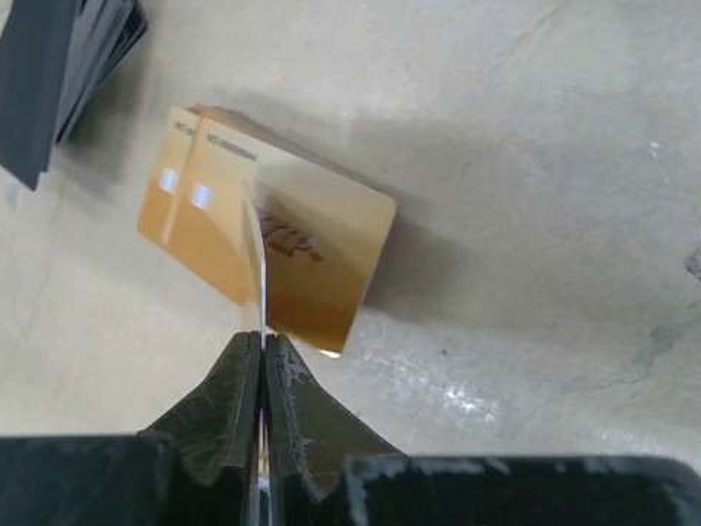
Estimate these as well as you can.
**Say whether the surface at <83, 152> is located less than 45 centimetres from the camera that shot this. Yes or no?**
Yes.

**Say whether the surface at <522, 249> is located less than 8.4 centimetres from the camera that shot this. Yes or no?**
No.

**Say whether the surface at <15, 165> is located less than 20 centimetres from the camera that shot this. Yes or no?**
No.

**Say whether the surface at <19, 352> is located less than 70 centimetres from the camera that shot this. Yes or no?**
Yes.

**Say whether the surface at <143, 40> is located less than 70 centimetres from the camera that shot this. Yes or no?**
Yes.

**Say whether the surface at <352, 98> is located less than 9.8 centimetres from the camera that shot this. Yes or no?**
No.

